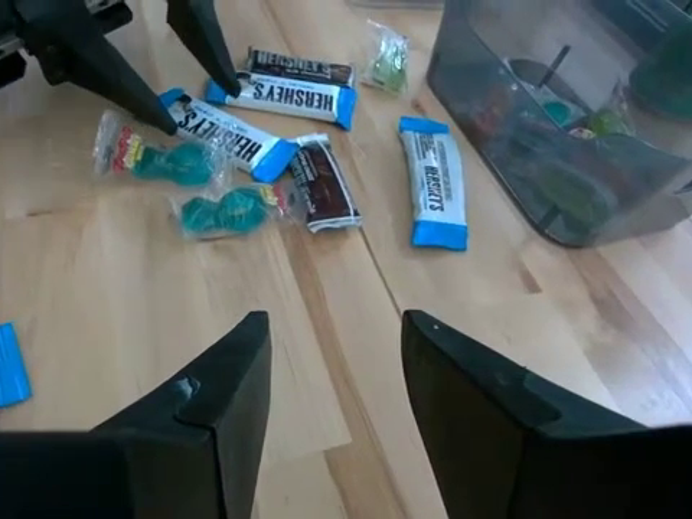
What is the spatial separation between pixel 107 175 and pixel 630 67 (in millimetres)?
376

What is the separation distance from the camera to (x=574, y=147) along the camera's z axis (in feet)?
0.824

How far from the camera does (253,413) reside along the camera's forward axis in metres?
0.077

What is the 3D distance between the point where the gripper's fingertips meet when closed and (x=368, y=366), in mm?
111

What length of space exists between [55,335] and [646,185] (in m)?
0.279

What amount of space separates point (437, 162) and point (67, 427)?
0.229 m

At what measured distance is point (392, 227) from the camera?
267 millimetres

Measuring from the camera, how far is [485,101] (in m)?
0.304

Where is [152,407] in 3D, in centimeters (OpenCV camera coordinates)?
(-2.6, 2.0, 6.0)

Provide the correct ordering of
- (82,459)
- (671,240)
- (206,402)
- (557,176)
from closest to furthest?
(82,459), (206,402), (557,176), (671,240)

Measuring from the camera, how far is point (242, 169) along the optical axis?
26.3cm

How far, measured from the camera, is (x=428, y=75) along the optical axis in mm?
352

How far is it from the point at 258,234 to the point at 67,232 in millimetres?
93

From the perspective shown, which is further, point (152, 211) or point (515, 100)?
point (515, 100)

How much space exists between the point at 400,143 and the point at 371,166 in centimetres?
3.3

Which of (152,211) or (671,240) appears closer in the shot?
(152,211)

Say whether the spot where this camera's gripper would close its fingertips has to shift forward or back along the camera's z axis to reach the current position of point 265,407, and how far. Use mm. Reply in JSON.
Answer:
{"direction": "back", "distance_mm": 18}

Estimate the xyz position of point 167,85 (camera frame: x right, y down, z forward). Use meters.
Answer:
(-0.115, -0.112, 0.291)

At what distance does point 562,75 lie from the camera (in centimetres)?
39.4

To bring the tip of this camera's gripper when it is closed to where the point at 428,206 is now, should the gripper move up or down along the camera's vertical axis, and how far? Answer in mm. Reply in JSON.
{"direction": "up", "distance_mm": 46}

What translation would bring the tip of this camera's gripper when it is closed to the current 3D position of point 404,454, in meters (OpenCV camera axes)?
(0.023, 0.063, 0.087)

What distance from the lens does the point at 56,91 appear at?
0.872 ft

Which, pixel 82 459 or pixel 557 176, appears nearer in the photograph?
pixel 82 459

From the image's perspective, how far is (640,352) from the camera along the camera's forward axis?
0.844ft

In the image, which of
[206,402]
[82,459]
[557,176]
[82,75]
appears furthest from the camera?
[557,176]

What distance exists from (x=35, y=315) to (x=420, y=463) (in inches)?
6.87

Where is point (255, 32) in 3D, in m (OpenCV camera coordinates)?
(-0.068, -0.171, 0.345)
